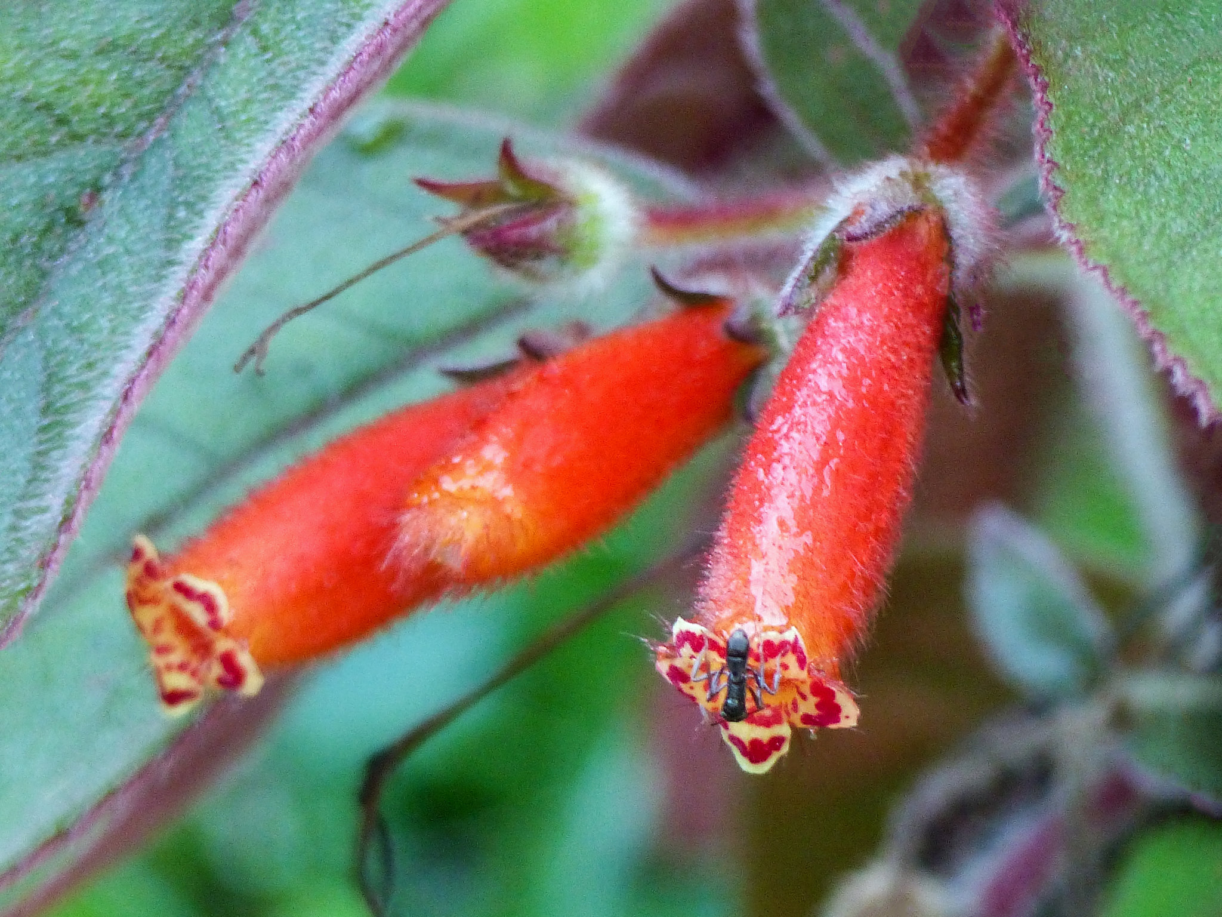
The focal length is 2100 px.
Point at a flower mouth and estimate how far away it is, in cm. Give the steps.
Pixel: (762, 689)
Endpoints: (657, 647), (853, 725)
Span in the image = √((853 − 657)² + (725 − 647)²) = 211 px
Real span ≈ 1.0 cm
Distance from the camera = focal length × real span ÷ span in the image = 2100 × 1.0 ÷ 211 = 10.0 cm
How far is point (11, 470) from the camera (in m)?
0.095
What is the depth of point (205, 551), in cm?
11.3
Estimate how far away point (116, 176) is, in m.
0.099
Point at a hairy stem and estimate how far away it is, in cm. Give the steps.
Pixel: (728, 219)
Endpoints: (643, 231), (819, 207)
Span in the image = √((819 − 643)² + (231 − 207)²) = 178 px
Real span ≈ 1.1 cm
Distance from the camera = focal length × real span ÷ span in the image = 2100 × 1.1 ÷ 178 = 13.0 cm
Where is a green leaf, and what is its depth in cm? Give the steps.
Pixel: (1031, 608)
Endpoints: (980, 513), (1078, 691)
Span in the image = √((1078 − 980)² + (691 − 513)²) = 203 px
Real span ≈ 1.4 cm
Distance from the camera = focal length × real span ÷ span in the image = 2100 × 1.4 ÷ 203 = 14.5 cm
